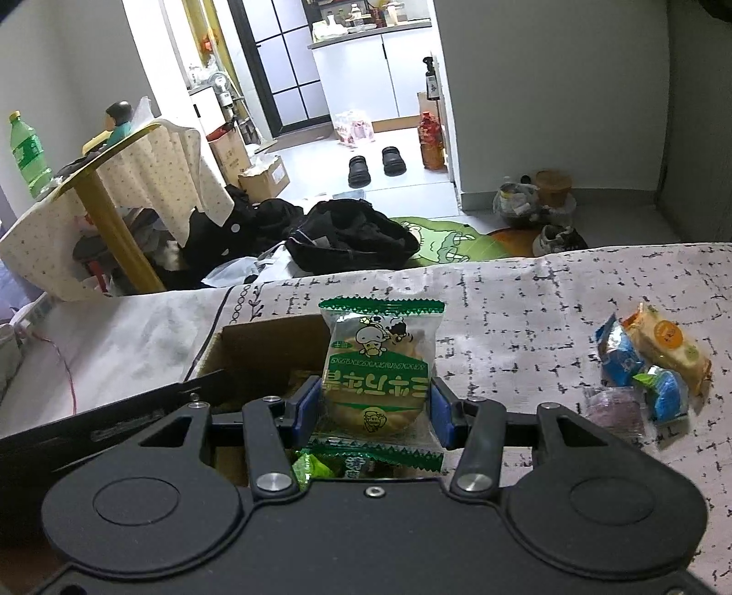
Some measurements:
Prompt: At which pixel can you see a patterned cloth, and how far away, in cm?
Response: x=525, y=298, 32.4 cm

Prompt: Camera-to-pixel x=503, y=181 range? Report lengths in cm. Number only.
Response: 119.6

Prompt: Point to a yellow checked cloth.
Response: no yellow checked cloth in this image

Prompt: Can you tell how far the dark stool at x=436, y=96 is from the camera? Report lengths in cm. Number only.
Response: no dark stool in view

Prompt: Would pixel x=660, y=285 be farther from the viewpoint than pixel x=202, y=430? Return a boolean.
Response: true

